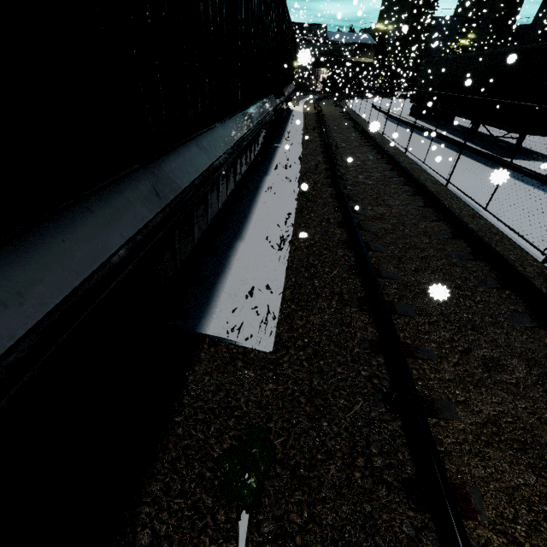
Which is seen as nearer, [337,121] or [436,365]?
[436,365]

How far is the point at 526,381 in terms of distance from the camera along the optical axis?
2637 millimetres

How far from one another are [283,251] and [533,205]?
7.48 m

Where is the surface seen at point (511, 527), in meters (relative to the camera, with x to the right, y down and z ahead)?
(1.51, 1.62, 1.74)

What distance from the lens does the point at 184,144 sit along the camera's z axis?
7.78 ft

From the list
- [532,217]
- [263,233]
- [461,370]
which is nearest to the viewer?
[461,370]

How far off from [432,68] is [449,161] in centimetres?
1211

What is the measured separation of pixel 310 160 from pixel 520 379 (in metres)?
8.04

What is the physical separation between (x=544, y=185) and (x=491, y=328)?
35.1ft

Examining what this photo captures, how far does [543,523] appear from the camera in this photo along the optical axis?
177 cm

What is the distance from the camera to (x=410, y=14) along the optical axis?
55438 millimetres

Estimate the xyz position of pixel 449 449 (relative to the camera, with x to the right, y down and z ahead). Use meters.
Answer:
(1.35, 1.34, 2.09)

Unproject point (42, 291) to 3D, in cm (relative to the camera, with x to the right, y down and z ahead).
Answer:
(-87, 7, 103)

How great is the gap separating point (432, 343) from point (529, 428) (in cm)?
96

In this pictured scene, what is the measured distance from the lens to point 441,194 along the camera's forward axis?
7.02 m

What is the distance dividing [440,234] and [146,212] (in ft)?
16.9

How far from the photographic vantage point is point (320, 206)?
5.85 meters

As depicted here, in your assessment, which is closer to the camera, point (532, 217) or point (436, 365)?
point (436, 365)

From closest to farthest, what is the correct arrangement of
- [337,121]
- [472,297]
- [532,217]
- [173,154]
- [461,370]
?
1. [173,154]
2. [461,370]
3. [472,297]
4. [532,217]
5. [337,121]

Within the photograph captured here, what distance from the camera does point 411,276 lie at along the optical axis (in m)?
3.95

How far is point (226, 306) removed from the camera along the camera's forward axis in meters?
3.21

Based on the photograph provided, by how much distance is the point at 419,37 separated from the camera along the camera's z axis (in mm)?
54250

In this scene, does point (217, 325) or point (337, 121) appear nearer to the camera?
point (217, 325)
